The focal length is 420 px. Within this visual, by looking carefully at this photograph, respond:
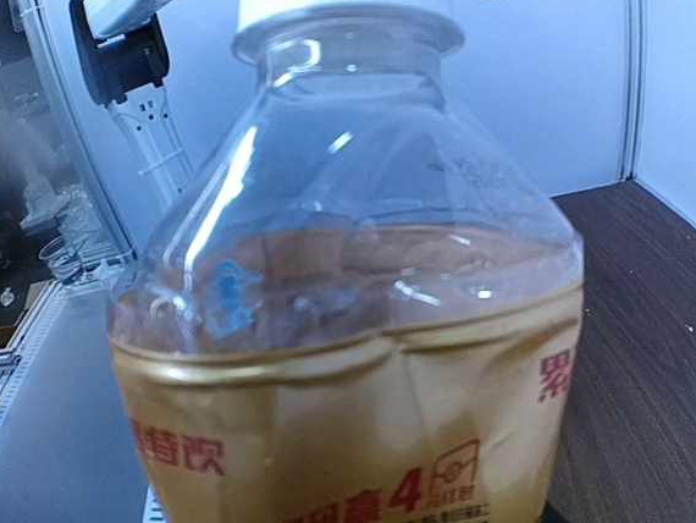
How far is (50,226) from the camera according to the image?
1.055 m

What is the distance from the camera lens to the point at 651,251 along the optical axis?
1.664ft

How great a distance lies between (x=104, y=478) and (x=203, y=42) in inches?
23.59

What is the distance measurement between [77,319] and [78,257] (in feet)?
0.614

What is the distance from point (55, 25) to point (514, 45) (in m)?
0.750

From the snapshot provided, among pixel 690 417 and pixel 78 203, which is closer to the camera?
pixel 690 417

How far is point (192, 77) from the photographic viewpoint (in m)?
0.559

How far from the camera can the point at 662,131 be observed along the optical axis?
0.578 m

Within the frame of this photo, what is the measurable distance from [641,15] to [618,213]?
14.66 inches

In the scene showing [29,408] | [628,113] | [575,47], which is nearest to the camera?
[29,408]

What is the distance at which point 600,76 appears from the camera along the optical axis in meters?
0.606

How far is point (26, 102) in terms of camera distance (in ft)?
1.974

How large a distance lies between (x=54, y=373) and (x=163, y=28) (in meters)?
0.564

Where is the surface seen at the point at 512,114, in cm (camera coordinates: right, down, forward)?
(27.9, -25.0, 63.8)

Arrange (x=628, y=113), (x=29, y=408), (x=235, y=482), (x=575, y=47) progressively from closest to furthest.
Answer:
(x=235, y=482) < (x=29, y=408) < (x=575, y=47) < (x=628, y=113)

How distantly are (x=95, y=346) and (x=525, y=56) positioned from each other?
33.48 inches

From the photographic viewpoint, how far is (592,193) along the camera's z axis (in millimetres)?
660

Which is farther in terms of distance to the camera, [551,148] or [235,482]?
[551,148]

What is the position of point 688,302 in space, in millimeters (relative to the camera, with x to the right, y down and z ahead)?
(444, 59, 414)

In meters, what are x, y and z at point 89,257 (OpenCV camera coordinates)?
(-0.592, -0.005, 0.824)

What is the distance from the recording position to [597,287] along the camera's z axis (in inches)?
18.93

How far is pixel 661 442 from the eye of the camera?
0.294m

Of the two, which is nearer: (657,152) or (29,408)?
(29,408)
